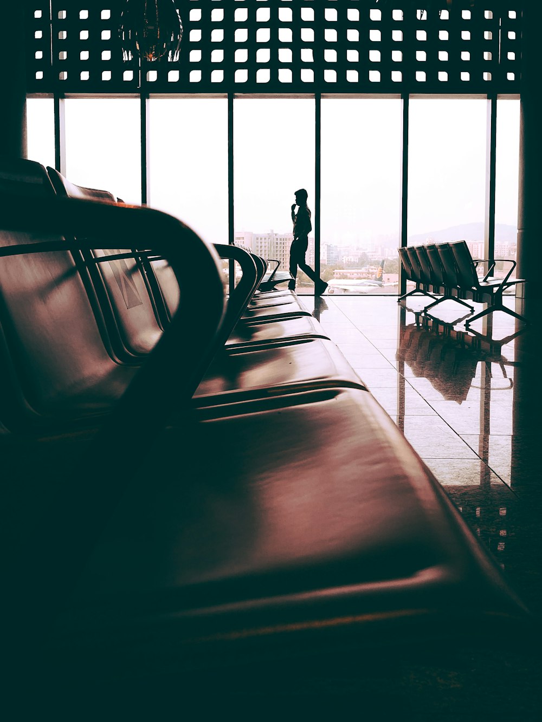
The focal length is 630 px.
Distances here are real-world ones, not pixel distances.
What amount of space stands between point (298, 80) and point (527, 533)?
342 inches

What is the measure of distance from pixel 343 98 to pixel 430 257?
380 cm

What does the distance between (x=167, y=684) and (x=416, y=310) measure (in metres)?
7.31

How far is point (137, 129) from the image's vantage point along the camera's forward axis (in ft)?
29.7

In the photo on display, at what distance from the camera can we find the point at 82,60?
884 centimetres

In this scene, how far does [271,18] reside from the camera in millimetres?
8844

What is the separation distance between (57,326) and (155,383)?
0.82m

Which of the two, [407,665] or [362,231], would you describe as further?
[362,231]

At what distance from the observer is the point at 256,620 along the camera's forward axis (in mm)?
427

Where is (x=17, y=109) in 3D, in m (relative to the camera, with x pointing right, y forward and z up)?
(-2.25, 5.62, 2.23)

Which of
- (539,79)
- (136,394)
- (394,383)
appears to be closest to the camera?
(136,394)

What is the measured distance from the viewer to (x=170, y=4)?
4.07 meters

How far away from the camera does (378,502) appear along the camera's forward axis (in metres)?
0.57

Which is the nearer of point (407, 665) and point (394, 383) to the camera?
point (407, 665)

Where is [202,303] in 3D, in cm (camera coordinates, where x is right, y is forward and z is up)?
(-4, 40, 4)

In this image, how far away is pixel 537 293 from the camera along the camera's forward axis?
852cm

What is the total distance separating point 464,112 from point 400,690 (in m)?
9.66

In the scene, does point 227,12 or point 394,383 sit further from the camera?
point 227,12

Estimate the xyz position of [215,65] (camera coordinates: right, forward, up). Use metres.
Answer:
(-0.78, 8.89, 4.15)

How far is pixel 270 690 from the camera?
2.85 ft

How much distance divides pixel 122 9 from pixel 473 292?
3663 mm

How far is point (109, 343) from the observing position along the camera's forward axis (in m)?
1.45

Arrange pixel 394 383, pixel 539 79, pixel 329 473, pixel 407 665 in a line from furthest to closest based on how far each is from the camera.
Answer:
pixel 539 79
pixel 394 383
pixel 407 665
pixel 329 473
